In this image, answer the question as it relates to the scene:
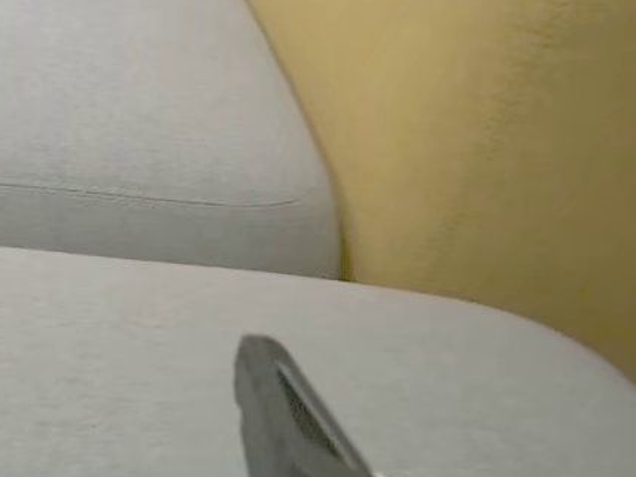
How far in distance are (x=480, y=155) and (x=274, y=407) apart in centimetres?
45.2

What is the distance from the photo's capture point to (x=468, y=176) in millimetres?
537

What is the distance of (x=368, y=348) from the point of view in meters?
0.377

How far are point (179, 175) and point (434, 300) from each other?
0.191 metres

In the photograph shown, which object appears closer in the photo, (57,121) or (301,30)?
(57,121)

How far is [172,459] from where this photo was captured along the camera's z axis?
10.54 inches

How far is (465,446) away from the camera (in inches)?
13.15

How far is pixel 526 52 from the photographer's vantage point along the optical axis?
0.494m

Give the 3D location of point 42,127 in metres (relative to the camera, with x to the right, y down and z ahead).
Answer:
(-0.192, -0.083, 0.506)

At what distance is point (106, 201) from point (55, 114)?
0.086 m

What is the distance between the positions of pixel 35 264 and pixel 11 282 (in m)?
0.025

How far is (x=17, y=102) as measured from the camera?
20.43 inches

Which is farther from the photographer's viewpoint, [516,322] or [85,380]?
[516,322]

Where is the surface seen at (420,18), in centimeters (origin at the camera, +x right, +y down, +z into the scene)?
(6.6, -15.3, 57.6)

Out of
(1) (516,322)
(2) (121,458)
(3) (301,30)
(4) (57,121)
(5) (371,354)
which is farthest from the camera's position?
(3) (301,30)

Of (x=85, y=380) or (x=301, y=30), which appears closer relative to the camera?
(x=85, y=380)

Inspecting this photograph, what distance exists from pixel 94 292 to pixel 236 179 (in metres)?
0.216

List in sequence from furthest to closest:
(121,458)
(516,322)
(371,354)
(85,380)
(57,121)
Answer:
(57,121), (516,322), (371,354), (85,380), (121,458)

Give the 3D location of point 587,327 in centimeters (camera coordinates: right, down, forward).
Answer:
(18.4, 6.5, 60.1)

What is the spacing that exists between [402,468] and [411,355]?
0.082 m

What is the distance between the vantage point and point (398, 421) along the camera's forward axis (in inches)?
13.10

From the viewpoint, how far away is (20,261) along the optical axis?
1.169 ft

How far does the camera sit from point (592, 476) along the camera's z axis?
349mm
